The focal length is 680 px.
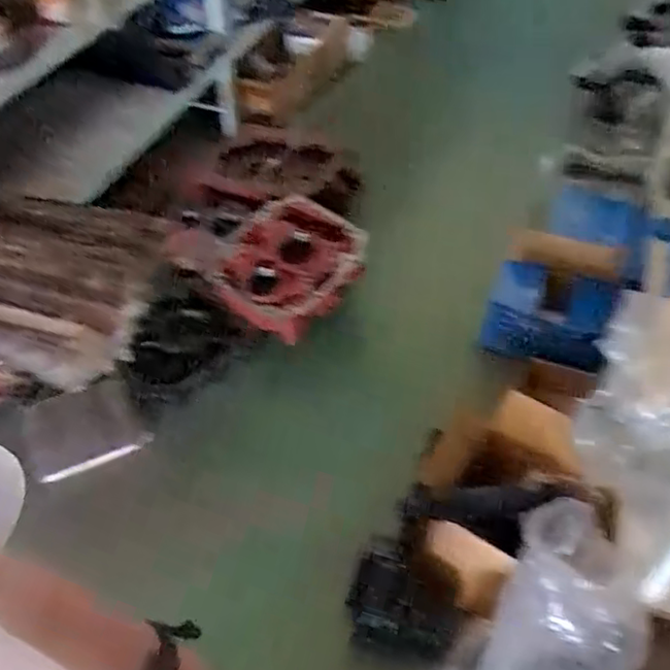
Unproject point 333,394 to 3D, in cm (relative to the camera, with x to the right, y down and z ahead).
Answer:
(-0.4, 15.4, 177.4)

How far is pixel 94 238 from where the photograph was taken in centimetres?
152.1

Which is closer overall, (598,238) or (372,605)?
(372,605)

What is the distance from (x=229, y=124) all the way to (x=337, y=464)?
1218 mm

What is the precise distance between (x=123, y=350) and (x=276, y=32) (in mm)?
1353

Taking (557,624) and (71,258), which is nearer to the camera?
(557,624)

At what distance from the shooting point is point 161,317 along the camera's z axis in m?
1.745

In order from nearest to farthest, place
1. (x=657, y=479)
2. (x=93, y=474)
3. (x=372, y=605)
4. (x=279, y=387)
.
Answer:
(x=657, y=479), (x=372, y=605), (x=93, y=474), (x=279, y=387)

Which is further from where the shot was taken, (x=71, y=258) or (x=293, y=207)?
(x=293, y=207)

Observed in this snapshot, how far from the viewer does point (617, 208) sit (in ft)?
6.892

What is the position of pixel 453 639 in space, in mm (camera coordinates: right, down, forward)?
(219, 564, 1268)

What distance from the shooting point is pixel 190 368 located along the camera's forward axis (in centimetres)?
171.1

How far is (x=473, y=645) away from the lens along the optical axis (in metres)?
1.228

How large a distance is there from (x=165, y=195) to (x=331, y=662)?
1.294 metres

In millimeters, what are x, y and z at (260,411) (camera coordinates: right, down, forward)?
(-187, 192, 1707)

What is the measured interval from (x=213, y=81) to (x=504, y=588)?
1.741 m

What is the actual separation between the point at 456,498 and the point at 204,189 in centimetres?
119.7

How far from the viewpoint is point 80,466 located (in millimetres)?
1594

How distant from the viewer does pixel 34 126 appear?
5.252 ft

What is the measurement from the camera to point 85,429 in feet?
5.191

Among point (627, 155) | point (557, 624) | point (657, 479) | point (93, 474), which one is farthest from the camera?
point (627, 155)

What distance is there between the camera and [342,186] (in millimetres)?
2097

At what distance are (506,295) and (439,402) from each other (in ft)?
1.155
